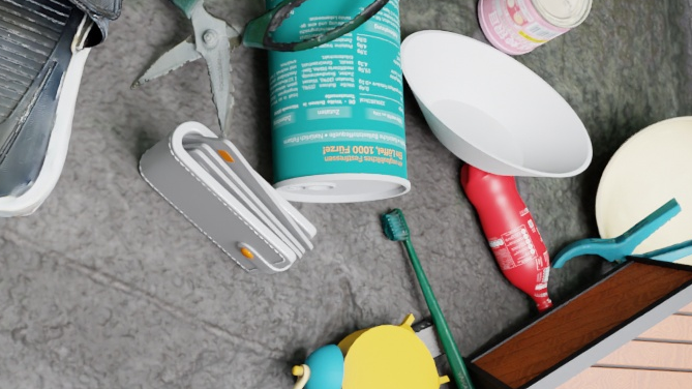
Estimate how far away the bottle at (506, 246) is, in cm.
79.3
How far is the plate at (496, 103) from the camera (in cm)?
75.8
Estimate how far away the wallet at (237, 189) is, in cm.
63.3
